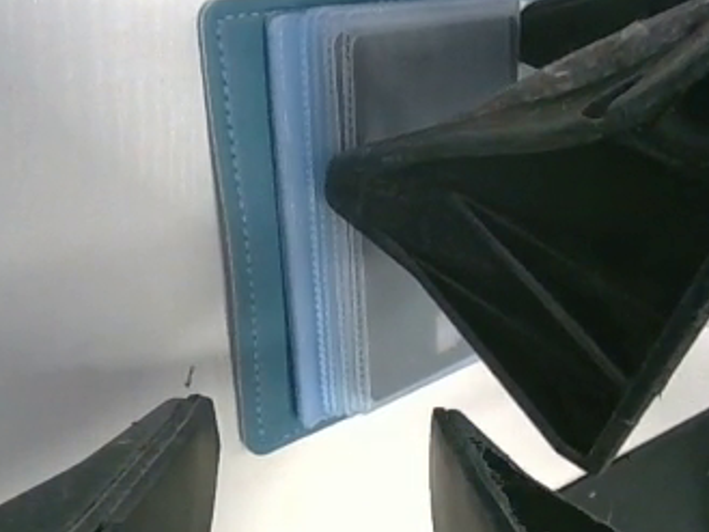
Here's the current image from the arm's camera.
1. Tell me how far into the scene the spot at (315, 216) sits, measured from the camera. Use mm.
It's 190 mm away.
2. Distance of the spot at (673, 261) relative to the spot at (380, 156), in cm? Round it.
I'd say 6 cm.
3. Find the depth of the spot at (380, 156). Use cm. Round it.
17 cm from the camera.
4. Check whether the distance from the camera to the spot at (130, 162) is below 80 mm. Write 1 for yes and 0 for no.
0
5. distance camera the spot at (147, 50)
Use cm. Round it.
About 16 cm.
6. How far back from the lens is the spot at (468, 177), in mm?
Around 154 mm.
